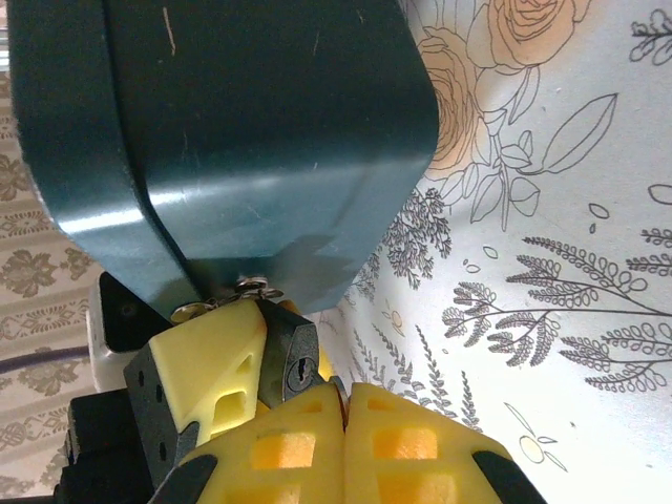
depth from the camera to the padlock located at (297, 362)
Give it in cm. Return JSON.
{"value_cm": 12.4}
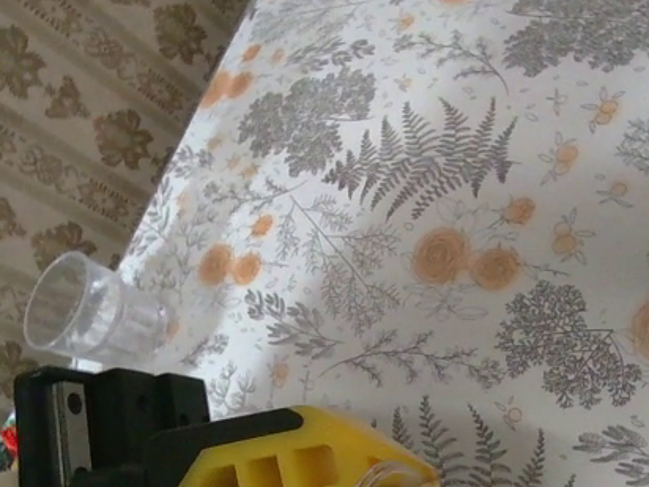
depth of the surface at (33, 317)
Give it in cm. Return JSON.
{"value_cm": 50.5}
